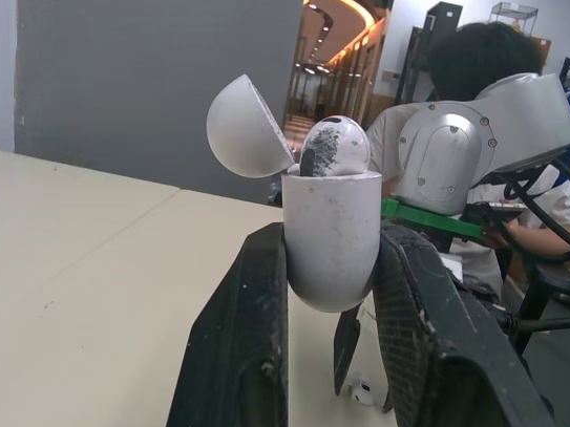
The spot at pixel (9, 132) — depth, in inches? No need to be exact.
around 32 in
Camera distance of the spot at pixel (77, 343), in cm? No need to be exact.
around 29 cm
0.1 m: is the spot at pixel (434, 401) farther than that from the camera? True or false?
false
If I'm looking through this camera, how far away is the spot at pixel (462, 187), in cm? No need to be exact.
around 26 cm
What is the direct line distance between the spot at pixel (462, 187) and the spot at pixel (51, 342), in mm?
around 294 mm
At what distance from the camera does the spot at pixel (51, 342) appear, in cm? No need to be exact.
around 29 cm
